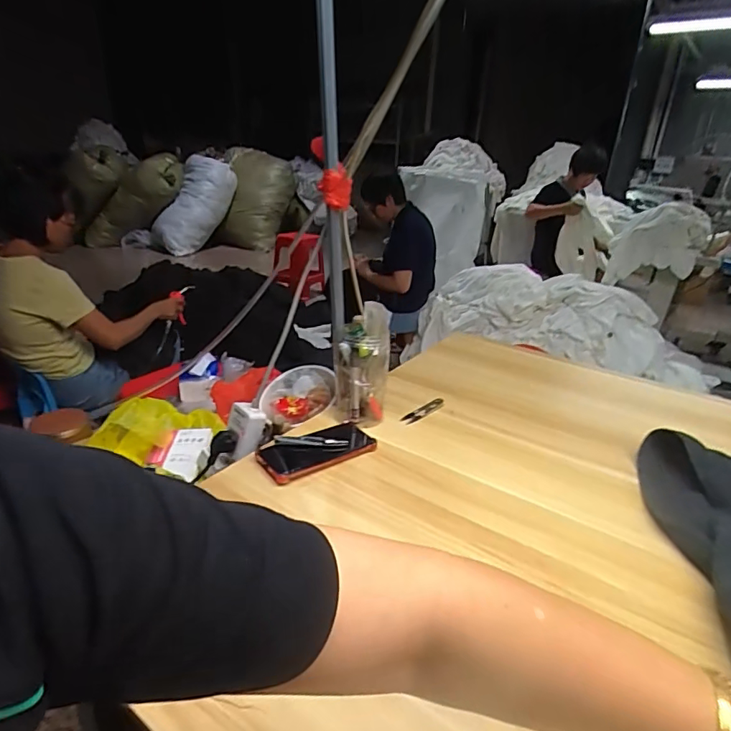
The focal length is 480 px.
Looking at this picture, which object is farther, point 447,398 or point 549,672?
point 447,398

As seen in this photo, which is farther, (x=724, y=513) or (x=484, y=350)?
(x=484, y=350)

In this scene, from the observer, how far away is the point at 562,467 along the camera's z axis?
714 mm

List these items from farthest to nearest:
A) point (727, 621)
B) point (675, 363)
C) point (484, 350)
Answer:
point (675, 363), point (484, 350), point (727, 621)

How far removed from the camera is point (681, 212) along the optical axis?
2157 millimetres

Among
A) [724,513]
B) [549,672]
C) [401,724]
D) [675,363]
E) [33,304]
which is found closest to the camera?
[549,672]

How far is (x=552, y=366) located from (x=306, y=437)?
55.1cm

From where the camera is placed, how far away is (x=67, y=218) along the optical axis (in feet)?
5.02

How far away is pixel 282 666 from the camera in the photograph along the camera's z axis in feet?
0.70

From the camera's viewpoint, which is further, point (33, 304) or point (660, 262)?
point (660, 262)

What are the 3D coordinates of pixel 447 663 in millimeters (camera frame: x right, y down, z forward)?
(43, 156, 254)

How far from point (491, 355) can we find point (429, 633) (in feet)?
2.78

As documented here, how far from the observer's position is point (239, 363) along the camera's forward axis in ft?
3.85

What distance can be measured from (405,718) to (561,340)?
1.93m

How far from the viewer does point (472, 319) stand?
2.38m

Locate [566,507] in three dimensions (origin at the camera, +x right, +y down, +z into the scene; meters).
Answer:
(0.255, 0.180, 0.617)

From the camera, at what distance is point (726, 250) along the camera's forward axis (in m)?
2.17

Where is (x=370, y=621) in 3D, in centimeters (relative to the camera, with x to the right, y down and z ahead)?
(0.3, 12.0, 22.7)

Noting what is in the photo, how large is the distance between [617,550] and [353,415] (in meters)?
0.40

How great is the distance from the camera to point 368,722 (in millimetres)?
370

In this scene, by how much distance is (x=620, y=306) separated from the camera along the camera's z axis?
84.39 inches

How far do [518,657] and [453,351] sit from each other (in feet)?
2.76

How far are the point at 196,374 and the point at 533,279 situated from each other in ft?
5.61
